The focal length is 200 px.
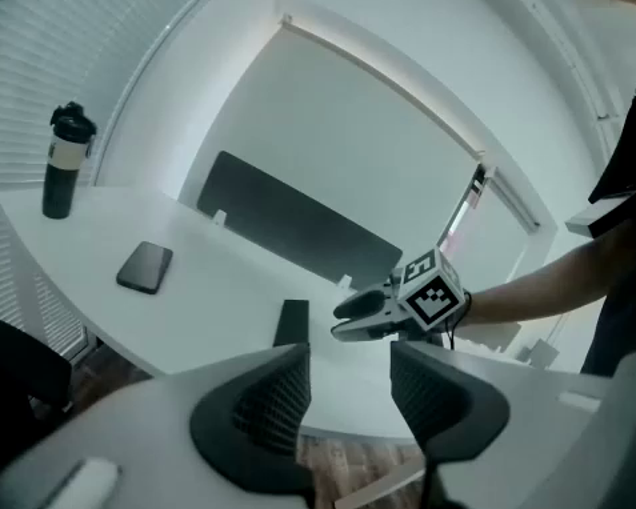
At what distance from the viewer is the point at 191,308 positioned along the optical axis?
1.089ft

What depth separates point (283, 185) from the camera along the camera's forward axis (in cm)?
70.6

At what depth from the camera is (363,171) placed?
864 mm

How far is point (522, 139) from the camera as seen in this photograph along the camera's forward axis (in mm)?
669

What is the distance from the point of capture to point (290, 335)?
0.369 meters

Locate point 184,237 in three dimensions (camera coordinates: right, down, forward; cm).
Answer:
(-37.5, -4.4, 53.2)

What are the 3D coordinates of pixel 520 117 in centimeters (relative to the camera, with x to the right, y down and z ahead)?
(108.9, -78.3, 63.3)

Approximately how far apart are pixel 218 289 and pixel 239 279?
0.275ft

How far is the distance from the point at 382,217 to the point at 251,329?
771 millimetres

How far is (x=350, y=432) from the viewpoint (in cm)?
24.4

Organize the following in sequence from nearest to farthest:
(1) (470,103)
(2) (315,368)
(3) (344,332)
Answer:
(3) (344,332), (2) (315,368), (1) (470,103)

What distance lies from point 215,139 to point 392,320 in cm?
101.5

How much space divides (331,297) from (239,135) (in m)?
0.802

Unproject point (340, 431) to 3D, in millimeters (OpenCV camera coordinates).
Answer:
(22, 261, 242)

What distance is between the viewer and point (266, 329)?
38.5 cm

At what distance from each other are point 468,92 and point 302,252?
1.083 meters

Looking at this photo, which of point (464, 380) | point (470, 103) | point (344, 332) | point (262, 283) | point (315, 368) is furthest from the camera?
point (470, 103)

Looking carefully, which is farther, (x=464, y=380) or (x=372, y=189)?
(x=372, y=189)

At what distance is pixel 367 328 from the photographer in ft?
0.881

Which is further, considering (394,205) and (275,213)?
(394,205)

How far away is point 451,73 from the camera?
0.603 meters

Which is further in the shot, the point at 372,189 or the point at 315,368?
the point at 372,189

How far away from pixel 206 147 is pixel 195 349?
2.969 ft
